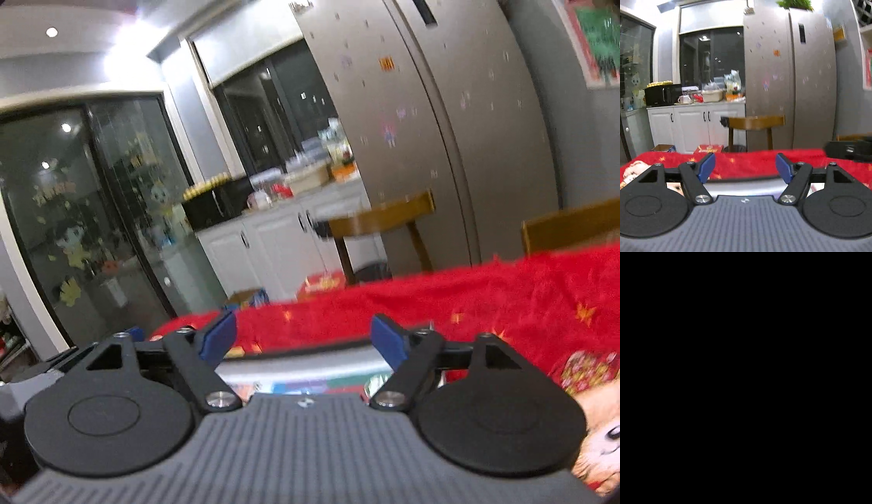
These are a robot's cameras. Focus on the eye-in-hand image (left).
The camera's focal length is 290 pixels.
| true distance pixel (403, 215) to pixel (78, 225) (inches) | 70.4 |
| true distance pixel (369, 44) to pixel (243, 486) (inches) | 52.8 |
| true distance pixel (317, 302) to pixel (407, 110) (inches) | 37.8 |
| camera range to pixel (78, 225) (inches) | 54.0 |
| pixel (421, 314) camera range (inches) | 14.5 |
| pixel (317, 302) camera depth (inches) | 20.0 |
